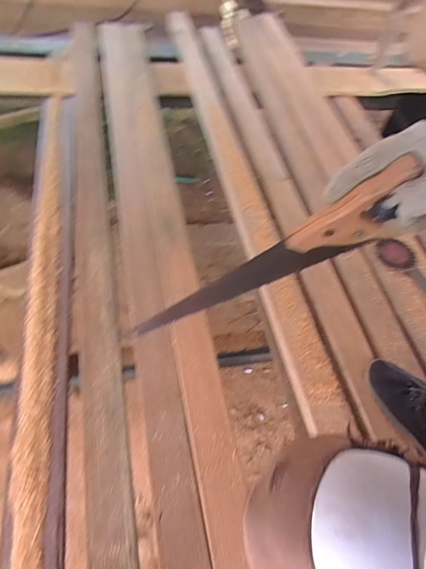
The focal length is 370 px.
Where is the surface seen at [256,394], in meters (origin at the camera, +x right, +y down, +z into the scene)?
(0.194, 0.489, 1.587)

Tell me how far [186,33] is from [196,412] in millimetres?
1458

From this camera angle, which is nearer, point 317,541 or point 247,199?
point 317,541

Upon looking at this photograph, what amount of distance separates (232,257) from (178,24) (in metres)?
1.117

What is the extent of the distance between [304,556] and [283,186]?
2.924 feet

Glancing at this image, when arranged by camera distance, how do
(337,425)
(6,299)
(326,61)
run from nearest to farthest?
(337,425), (326,61), (6,299)

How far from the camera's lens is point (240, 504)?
0.513m

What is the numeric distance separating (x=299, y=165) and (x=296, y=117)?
0.181 m

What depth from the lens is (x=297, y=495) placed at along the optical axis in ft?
0.755

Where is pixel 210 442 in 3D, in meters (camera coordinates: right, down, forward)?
(-0.004, 0.250, 0.568)

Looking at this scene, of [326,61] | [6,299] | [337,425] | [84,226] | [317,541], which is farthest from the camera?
[6,299]

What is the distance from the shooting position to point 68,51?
53.97 inches

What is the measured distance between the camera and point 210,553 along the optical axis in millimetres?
482

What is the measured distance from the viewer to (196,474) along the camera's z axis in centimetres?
53.5

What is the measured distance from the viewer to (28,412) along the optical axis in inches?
25.64

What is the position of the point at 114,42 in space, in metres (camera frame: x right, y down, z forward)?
(-0.362, -0.892, 1.457)

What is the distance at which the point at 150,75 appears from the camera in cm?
135.0

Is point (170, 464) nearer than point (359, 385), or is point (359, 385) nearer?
point (170, 464)

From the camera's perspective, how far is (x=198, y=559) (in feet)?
1.563

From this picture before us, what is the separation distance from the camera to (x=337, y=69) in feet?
4.858

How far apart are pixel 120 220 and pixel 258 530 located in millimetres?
716

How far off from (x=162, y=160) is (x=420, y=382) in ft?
2.615

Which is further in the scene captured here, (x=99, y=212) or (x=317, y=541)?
(x=99, y=212)
